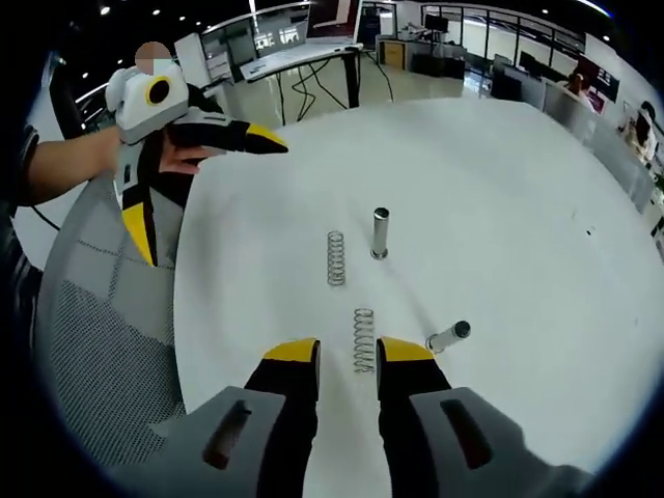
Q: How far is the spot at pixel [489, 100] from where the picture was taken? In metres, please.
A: It's 0.479 metres away.
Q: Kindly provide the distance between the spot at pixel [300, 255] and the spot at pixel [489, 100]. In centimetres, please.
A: About 77.0 centimetres, straight-line.
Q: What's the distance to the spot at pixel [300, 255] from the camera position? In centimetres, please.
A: Roughly 21.7 centimetres.
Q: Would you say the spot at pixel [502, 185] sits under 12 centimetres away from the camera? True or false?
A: false
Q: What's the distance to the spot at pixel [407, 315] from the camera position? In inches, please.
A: 6.7 inches or so.
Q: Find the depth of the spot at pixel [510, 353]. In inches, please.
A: Roughly 5.2 inches from the viewpoint.
